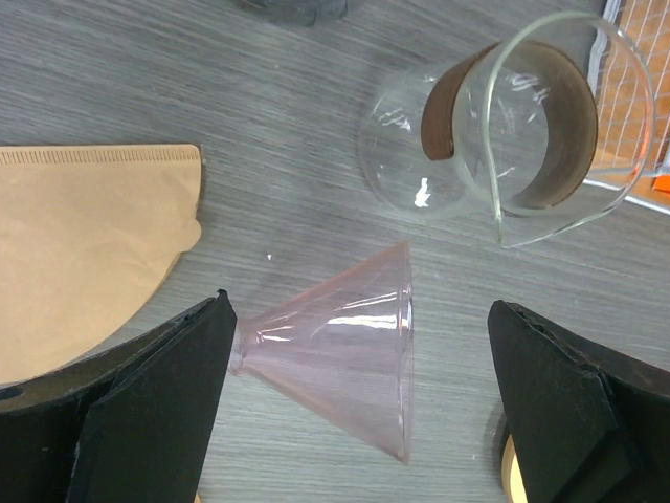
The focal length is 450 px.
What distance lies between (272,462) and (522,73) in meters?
0.263

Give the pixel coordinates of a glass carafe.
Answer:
[510,126]

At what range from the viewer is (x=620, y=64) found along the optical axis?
279 millimetres

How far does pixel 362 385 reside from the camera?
0.288 metres

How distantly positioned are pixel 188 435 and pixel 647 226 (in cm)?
34.8

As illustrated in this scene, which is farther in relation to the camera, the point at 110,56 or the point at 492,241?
the point at 492,241

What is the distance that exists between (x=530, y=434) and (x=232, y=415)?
8.30 inches

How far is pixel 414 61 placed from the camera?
266mm

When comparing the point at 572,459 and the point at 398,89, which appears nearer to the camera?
the point at 572,459

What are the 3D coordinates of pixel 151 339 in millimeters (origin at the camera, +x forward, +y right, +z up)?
(108, -42, -20)

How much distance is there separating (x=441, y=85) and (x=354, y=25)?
3.86 inches

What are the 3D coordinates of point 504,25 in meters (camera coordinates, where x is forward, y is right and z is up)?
(0.273, 0.106, 0.141)

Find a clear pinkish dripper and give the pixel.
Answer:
(348,341)

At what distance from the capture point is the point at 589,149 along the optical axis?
0.178 metres

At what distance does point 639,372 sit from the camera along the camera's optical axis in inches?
3.12

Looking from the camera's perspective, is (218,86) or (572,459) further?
(218,86)

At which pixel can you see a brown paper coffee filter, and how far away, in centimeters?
(64, 237), 23.7 centimeters

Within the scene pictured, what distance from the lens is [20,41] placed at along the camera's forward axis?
0.748 ft

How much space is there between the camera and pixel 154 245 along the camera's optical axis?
9.56 inches

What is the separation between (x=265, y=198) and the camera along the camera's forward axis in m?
0.263
